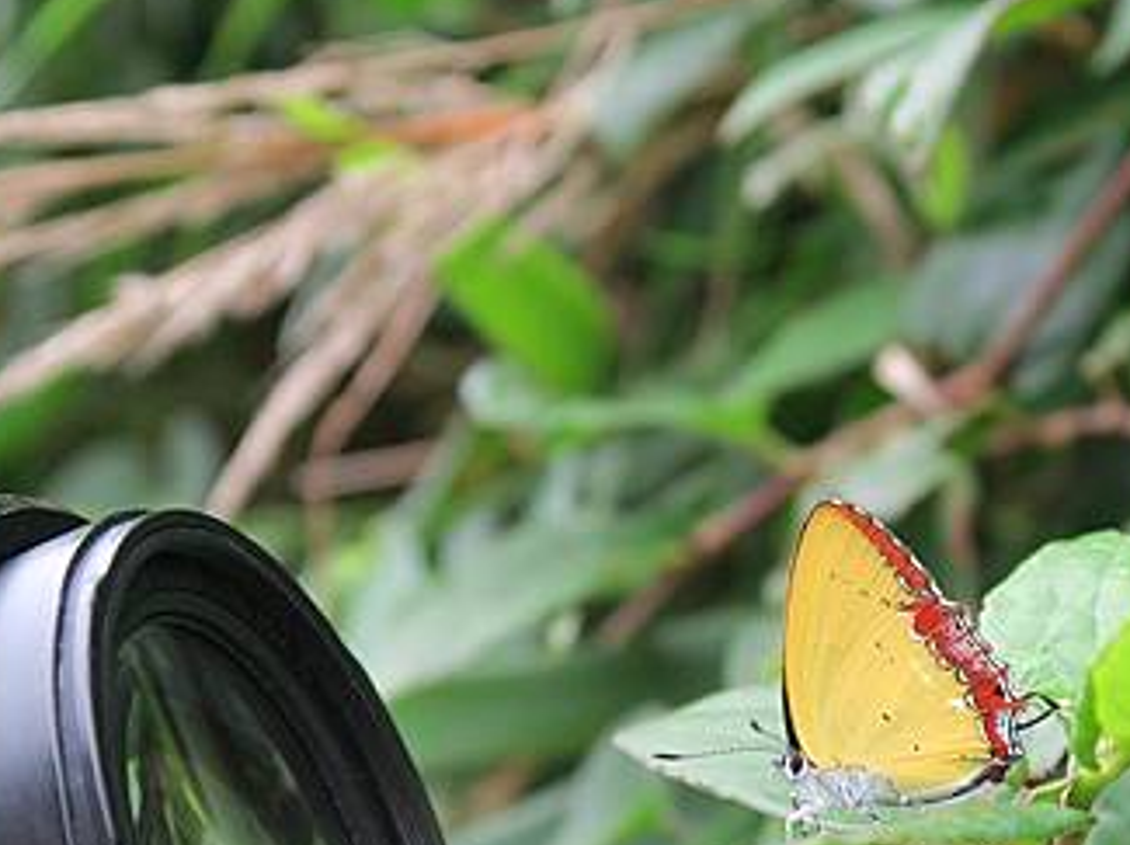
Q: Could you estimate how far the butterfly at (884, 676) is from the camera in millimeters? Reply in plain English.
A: It's about 311 mm away.
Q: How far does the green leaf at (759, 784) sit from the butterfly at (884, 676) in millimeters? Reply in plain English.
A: 13 mm or so.
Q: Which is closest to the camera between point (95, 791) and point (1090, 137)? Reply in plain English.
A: That would be point (95, 791).
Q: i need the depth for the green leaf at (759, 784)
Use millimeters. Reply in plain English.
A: Its depth is about 312 mm.
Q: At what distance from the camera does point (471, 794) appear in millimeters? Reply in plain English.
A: Estimated at 520 mm.
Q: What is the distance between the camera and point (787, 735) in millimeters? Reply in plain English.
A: Depth: 313 mm.
